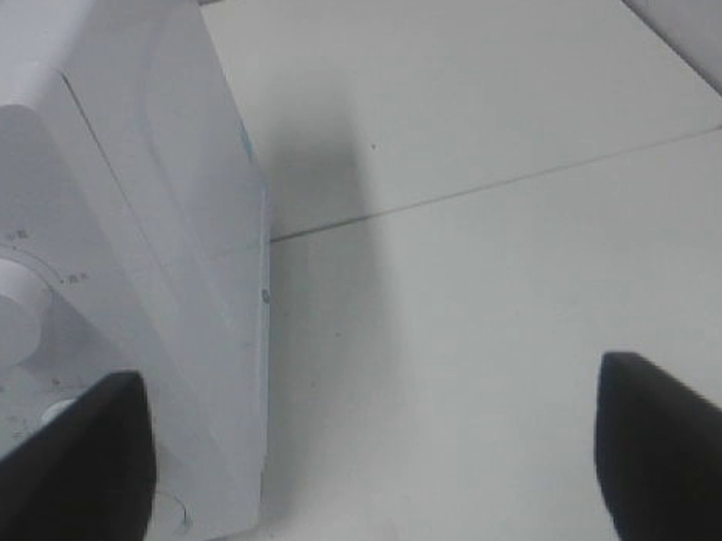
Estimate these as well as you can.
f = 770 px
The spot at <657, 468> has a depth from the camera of 10.0 cm.
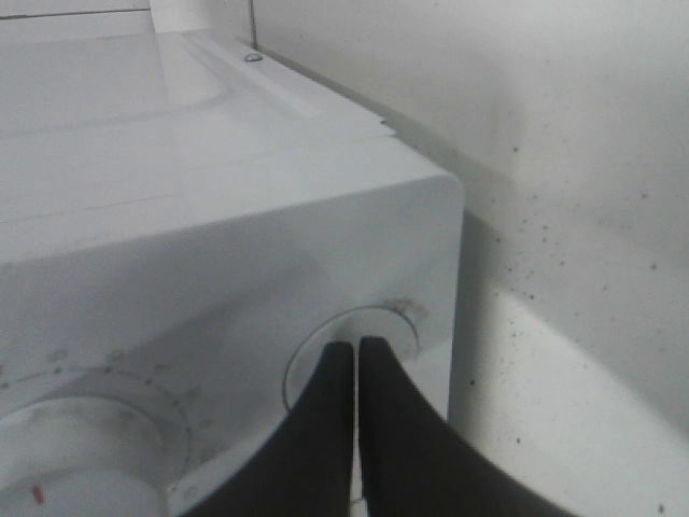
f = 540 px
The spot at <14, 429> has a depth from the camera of 9.4 cm.
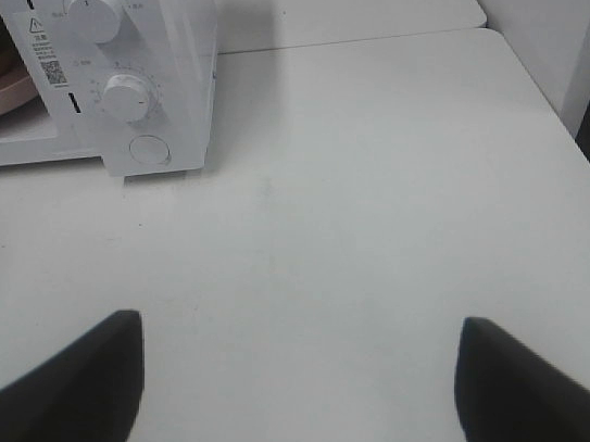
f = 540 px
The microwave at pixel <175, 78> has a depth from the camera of 44.7 cm.
